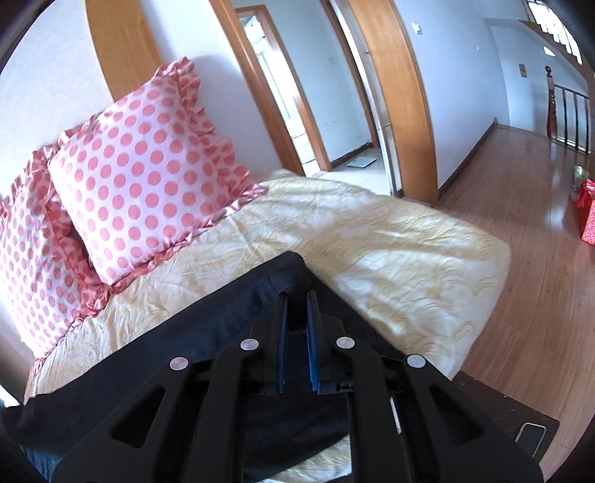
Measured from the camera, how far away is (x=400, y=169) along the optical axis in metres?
1.416

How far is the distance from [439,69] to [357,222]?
163.1cm

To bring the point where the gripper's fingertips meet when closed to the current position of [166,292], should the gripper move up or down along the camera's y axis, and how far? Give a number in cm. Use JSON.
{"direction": "down", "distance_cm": 4.4}

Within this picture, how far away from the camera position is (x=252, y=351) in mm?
72

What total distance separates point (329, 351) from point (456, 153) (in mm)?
1926

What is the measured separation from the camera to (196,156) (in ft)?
1.357

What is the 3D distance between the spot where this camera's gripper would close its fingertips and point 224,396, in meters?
0.081

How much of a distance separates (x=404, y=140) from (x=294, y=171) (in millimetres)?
981

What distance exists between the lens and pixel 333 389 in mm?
62

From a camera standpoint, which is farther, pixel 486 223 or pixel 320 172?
pixel 320 172

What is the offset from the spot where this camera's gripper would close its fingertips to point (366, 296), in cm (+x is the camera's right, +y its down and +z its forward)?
(6.1, 1.3, 6.6)

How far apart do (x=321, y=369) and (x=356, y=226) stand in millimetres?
230

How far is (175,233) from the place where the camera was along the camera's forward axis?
0.416 meters

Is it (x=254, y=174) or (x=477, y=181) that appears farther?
(x=477, y=181)

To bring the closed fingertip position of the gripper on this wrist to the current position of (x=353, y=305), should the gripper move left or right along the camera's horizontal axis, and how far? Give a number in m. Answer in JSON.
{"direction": "right", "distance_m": 0.048}

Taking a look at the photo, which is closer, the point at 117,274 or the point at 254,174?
the point at 117,274

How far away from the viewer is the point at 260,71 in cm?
54.4

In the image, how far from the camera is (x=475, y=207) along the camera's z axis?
1167 millimetres

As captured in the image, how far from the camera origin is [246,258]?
0.311 metres

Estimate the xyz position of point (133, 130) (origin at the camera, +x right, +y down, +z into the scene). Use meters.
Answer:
(-0.328, -0.223, 0.336)

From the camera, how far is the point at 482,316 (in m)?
0.134

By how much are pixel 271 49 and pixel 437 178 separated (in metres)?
1.981

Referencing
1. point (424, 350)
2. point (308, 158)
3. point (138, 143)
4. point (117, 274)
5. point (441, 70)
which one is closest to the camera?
point (424, 350)

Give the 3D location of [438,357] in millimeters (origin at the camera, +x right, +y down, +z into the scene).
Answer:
(102, 84, 127)

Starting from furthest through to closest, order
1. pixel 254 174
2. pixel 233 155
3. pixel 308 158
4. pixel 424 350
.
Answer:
pixel 308 158 → pixel 254 174 → pixel 233 155 → pixel 424 350

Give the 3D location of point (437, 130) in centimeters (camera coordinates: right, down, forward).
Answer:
(89.5, -70.6, 113.9)

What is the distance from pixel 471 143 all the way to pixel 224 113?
219.6cm
